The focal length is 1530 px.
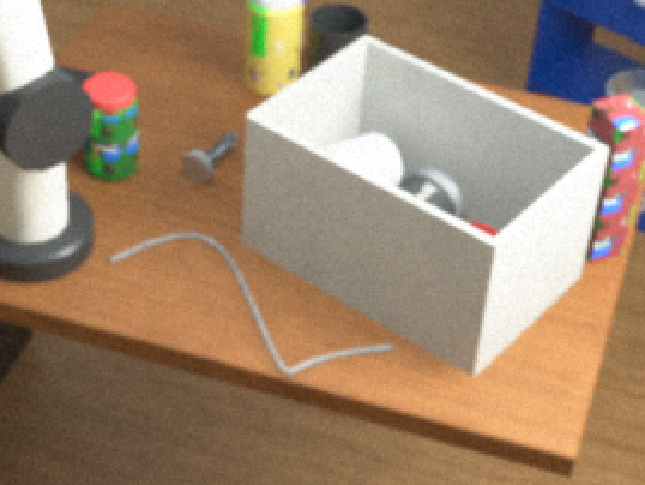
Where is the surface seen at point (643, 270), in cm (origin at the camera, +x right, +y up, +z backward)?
(55.5, -4.7, -269.9)

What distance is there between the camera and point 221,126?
1.814 meters

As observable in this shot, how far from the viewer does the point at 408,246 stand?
58.50 inches

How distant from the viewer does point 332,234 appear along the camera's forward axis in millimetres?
1550

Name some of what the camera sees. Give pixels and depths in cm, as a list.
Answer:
- box [619,171]: 158.7 cm
- jar [111,128]: 166.5 cm

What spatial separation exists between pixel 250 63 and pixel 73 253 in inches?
15.12

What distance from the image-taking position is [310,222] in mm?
1562

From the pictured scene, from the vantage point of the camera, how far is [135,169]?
1.727 m

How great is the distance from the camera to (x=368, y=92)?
169.8 cm

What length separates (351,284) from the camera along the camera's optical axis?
5.150ft

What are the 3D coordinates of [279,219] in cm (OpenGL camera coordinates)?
(-4.5, 2.4, -159.2)

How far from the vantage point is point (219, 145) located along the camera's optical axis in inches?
68.61
